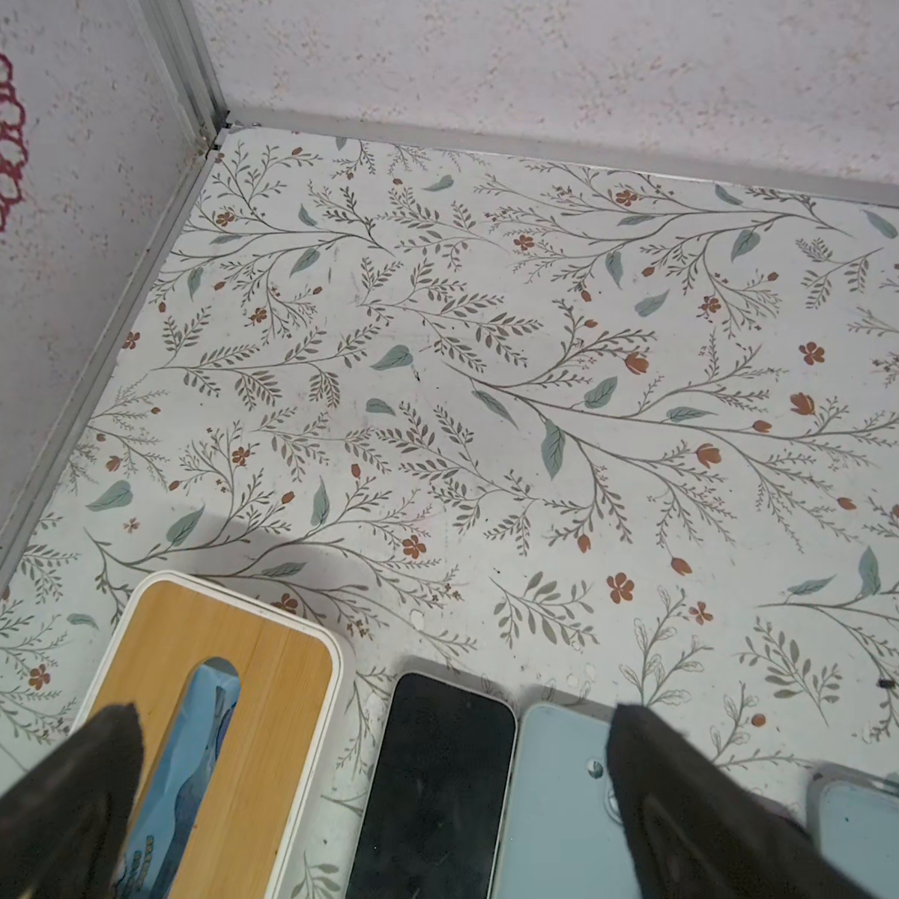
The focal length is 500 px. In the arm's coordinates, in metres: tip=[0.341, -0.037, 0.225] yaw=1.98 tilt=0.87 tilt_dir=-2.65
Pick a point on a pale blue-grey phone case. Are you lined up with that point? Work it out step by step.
Pale blue-grey phone case: pixel (563, 856)
Spot straight below the gripper: (416, 691)
Gap right in the image ≈ 0.073 m
Gap up in the image ≈ -0.072 m
Image right, in the arm's axes = (cos(yaw), sin(yaw)) = (cos(1.98), sin(1.98)) = (-0.398, 0.917)
Image up, in the arm's axes = (-sin(yaw), cos(yaw)) = (-0.917, -0.398)
Move = gap right * image right + gap up * image up = 0.073 * (-0.398, 0.917) + (-0.072) * (-0.917, -0.398) = (0.037, 0.096) m
Goal = tip + move = (0.341, -0.037) + (0.037, 0.096) = (0.378, 0.059) m
Distance to move = sqrt(0.037^2 + 0.096^2) = 0.103 m
Lined up (within 0.02 m)? 0.103 >= 0.02, so no
